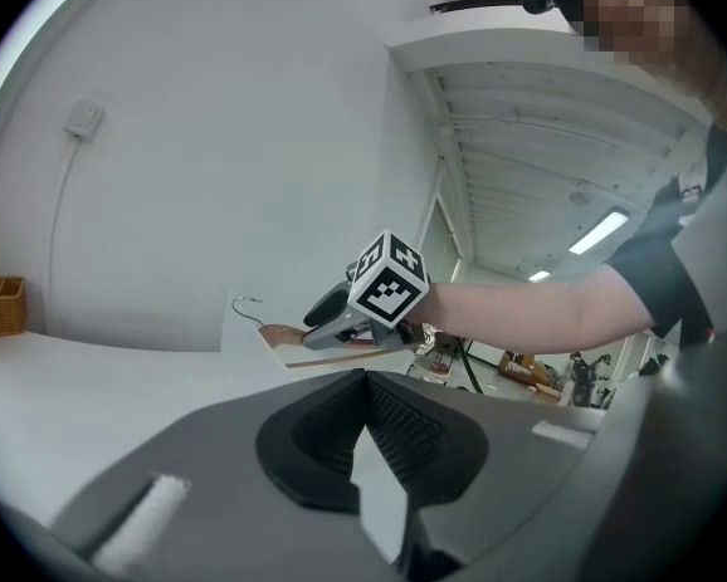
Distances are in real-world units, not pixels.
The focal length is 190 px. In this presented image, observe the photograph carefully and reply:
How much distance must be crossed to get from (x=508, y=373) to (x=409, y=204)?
192.66 inches

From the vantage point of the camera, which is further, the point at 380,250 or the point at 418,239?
the point at 418,239

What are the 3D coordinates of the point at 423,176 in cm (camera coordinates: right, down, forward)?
(52.2, -99.0, 144.2)

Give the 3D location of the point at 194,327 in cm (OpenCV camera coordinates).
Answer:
(-55.5, 12.7, 49.9)

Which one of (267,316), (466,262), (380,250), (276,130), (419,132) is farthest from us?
(466,262)

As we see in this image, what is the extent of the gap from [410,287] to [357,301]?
5.5 centimetres

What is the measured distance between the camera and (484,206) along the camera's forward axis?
7.944 ft

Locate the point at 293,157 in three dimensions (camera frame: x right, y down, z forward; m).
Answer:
(-0.256, -0.485, 0.576)

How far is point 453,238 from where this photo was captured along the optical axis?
3.43 metres

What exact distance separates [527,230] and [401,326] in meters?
3.51

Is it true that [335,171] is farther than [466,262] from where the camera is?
No

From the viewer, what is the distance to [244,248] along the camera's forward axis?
566 mm

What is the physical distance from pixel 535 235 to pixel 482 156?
1903 millimetres

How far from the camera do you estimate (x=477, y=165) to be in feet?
5.50

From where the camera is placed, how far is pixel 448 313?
23.9 cm

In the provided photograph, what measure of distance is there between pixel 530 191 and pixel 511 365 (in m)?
4.11

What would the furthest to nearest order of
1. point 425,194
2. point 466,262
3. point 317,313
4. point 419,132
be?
point 466,262 > point 425,194 > point 419,132 > point 317,313

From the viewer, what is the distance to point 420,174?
1.38m

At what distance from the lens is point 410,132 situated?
107.4 centimetres

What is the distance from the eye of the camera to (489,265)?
4.38 metres

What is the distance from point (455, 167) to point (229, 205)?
2.11 meters

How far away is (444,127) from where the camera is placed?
1126 millimetres
